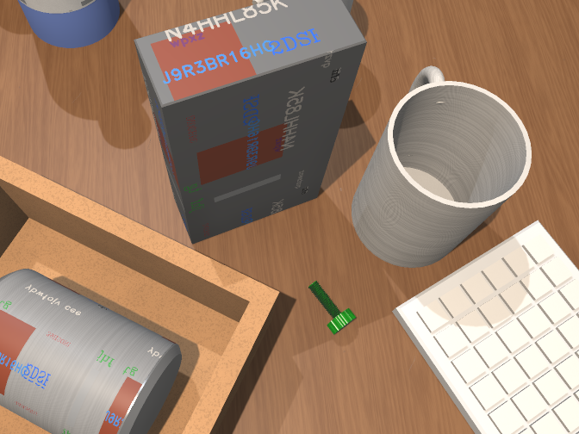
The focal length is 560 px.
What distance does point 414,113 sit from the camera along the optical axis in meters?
0.36

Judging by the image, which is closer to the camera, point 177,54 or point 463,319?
point 177,54

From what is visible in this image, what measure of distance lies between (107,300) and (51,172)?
0.362 ft

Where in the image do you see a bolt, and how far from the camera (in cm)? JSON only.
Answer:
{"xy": [332, 309], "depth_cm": 37.8}

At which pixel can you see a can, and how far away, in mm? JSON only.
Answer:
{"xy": [62, 358], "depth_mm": 289}

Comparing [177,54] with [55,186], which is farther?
[55,186]

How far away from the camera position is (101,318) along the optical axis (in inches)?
12.28

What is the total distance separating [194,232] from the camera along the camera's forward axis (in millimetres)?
380

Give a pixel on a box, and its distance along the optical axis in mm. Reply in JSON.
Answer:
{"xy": [250, 107], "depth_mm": 267}

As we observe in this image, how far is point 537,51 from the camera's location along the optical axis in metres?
0.49

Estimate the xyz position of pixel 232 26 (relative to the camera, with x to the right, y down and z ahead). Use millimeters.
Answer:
(-26, -88, 256)

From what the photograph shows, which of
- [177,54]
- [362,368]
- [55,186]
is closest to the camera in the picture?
[177,54]

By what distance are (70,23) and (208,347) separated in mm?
271

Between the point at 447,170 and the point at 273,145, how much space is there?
16.1cm

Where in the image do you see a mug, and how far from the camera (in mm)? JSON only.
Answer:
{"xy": [446, 161], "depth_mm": 409}

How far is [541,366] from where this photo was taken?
371 mm

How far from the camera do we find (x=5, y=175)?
1.074 ft

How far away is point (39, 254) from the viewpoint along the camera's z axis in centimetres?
38.4

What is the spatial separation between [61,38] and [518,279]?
394mm

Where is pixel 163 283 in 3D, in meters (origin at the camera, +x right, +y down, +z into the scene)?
(-0.087, 0.046, 0.380)

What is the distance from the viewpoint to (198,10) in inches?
18.92
